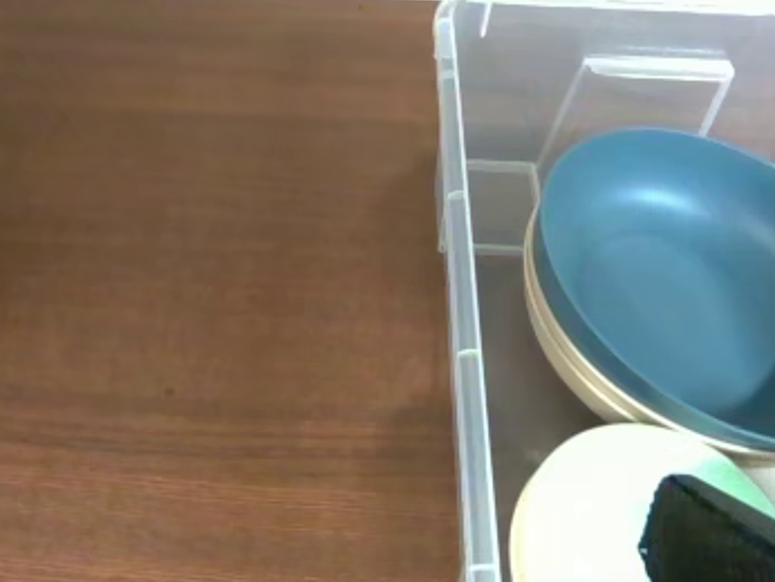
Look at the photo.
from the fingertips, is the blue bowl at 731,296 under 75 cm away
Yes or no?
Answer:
Yes.
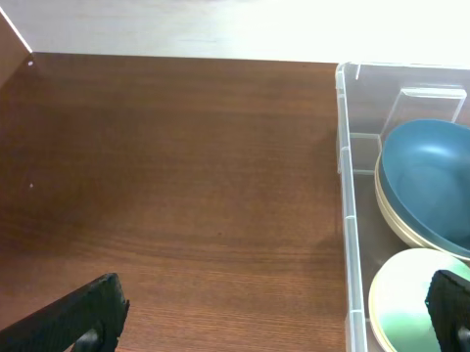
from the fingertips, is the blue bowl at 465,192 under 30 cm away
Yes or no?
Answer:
No.
